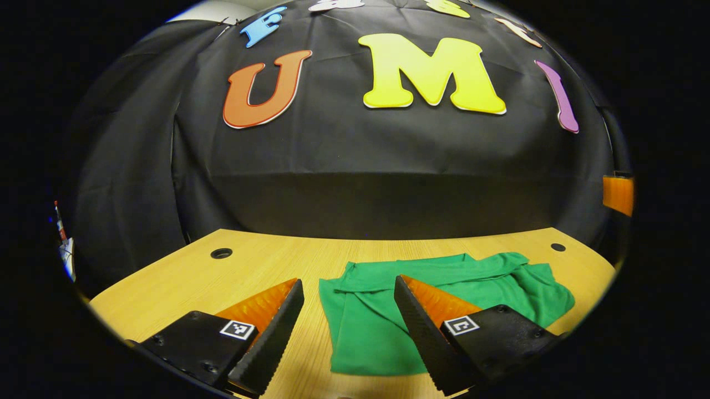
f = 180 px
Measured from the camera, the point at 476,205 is 32 cm away.
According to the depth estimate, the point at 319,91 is 34 cm from the camera.
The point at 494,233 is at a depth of 35 cm.
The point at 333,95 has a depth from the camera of 34 cm.
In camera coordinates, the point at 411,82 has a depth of 31 cm.
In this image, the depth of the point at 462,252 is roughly 31 cm.
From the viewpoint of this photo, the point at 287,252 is 34 cm away.
